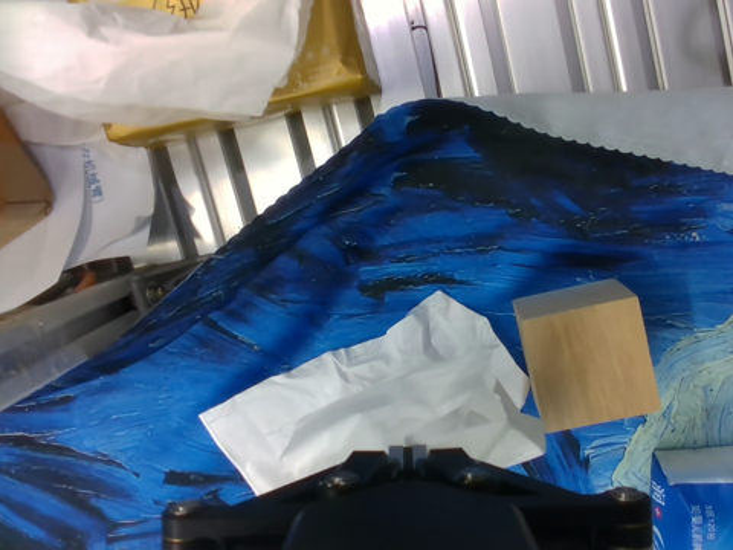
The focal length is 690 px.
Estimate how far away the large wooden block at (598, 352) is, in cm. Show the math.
Physical size ≈ 5.9 cm
Endpoints: (528, 368), (646, 342)
Size in pixels = √((646 − 528)² + (368 − 342)²) = 121 px
Distance from the camera = focal length × physical size ÷ size in pixels = 690 × 5.9 ÷ 121 = 33.6 cm
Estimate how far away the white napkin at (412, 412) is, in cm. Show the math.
Physical size ≈ 17.2 cm
Endpoints: (257, 492), (511, 361)
Size in pixels = √((511 − 257)² + (492 − 361)²) = 286 px
Distance from the camera = focal length × physical size ÷ size in pixels = 690 × 17.2 ÷ 286 = 41.5 cm
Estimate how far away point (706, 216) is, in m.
0.388
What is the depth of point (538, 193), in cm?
38.8
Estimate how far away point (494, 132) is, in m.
0.381
